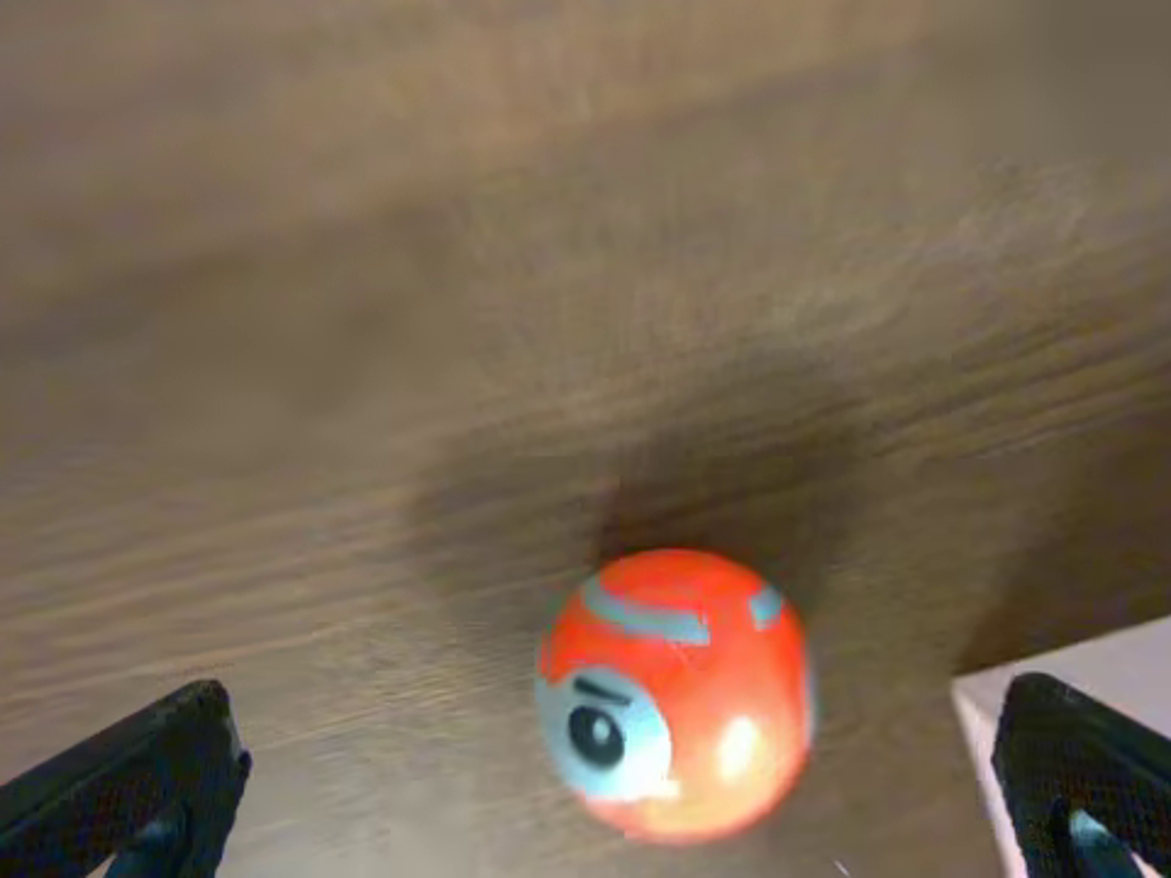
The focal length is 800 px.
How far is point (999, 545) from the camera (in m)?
0.209
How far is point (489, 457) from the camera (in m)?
0.211
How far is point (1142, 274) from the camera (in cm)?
20.7
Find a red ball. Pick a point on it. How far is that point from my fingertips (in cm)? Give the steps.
Where the fingertips would meet: pixel (620, 721), depth ~ 9.5 cm
Red ball: pixel (676, 674), depth ~ 15.7 cm
Forward = object depth - fingertip depth = 15.7 - 9.5 = 6.2 cm
Right of the fingertips ~ 1.0 cm
Down from the fingertips ~ 1.3 cm
Total distance = sqrt(forward**2 + right**2 + down**2) = sqrt(6.2**2 + 1.0**2 + 1.3**2) = 6.4 cm
